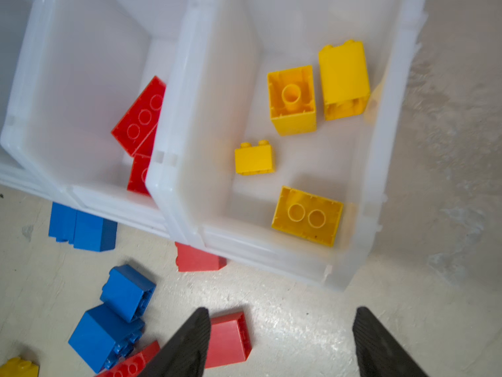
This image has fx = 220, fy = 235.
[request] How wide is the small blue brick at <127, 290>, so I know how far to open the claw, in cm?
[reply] Roughly 4.3 centimeters.
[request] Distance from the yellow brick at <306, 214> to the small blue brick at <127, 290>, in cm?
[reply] Roughly 17.9 centimeters.
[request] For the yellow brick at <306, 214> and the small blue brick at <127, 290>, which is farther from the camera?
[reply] The small blue brick.
